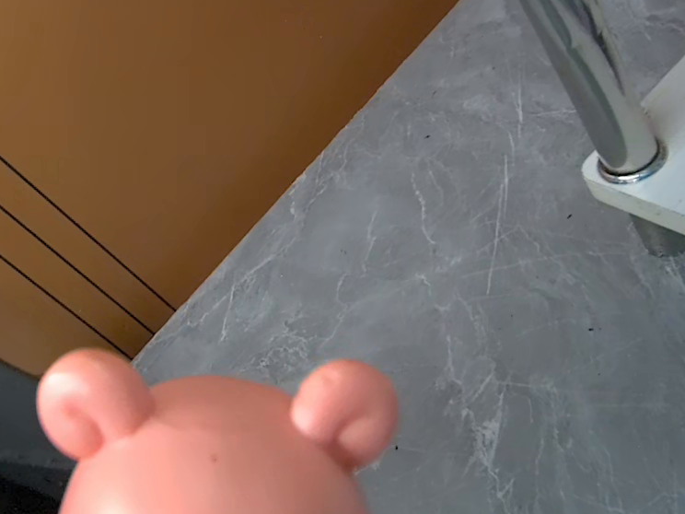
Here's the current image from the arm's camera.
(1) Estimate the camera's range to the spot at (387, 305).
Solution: The spot at (387, 305) sits about 481 millimeters away.
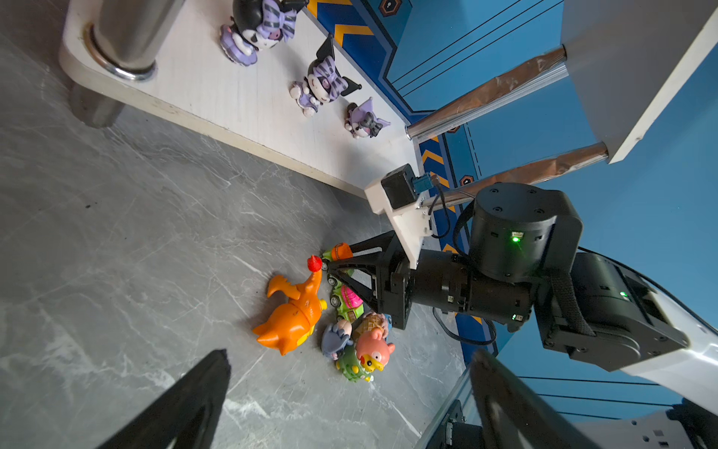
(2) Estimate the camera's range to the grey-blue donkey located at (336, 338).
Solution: The grey-blue donkey located at (336, 338) sits about 277 millimeters away.
